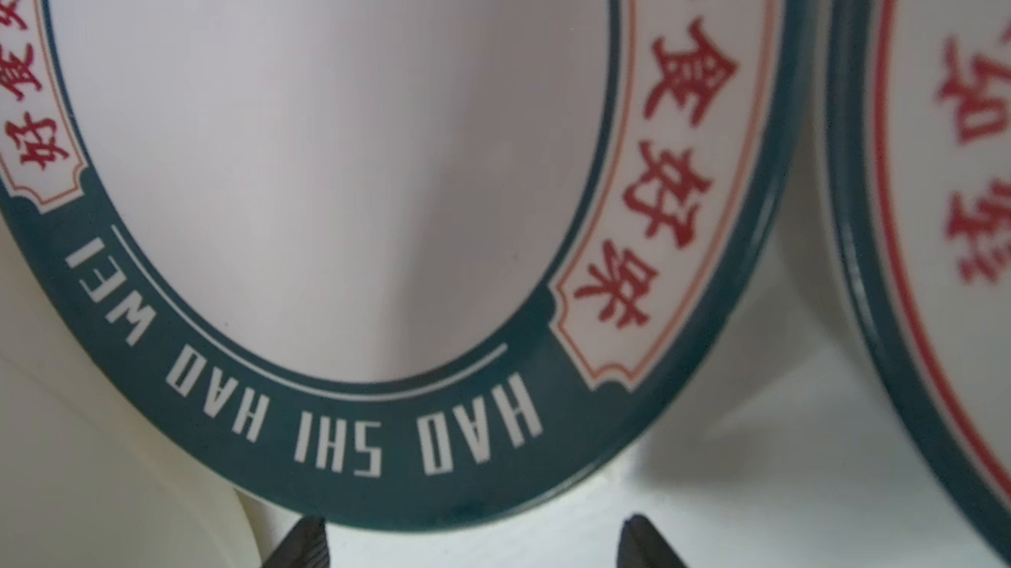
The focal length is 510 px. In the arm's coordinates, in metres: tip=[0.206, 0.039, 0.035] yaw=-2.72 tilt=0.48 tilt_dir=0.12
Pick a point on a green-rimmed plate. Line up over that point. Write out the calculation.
Green-rimmed plate: pixel (330, 116)
Going straight down, the gripper lands at: (474, 531)
Gap right in the image: about -0.040 m
Gap up in the image: about 0.069 m
Image right, in the arm's axes = (cos(yaw), sin(yaw)) = (cos(-2.72), sin(-2.72)) = (-0.912, -0.409)
Image up, in the arm's axes = (-sin(yaw), cos(yaw)) = (0.409, -0.912)
Move = gap right * image right + gap up * image up = -0.040 * (-0.912, -0.409) + 0.069 * (0.409, -0.912) = (0.065, -0.047) m
New position = tip + move = (0.206, 0.039) + (0.065, -0.047) = (0.271, -0.008) m
Length of the move = sqrt(0.065^2 + (-0.047)^2) = 0.080 m
Lined up before moving (within 0.02 m)? 0.080 >= 0.02, so no
